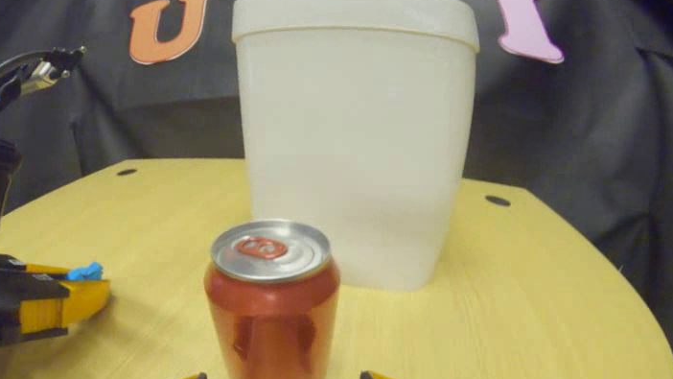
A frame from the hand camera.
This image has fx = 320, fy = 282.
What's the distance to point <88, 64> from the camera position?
702 millimeters.
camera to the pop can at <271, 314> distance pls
110 millimeters.
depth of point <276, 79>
217 millimeters.
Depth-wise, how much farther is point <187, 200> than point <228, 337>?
347 millimeters.
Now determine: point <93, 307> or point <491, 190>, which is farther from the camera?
Point <491, 190>.
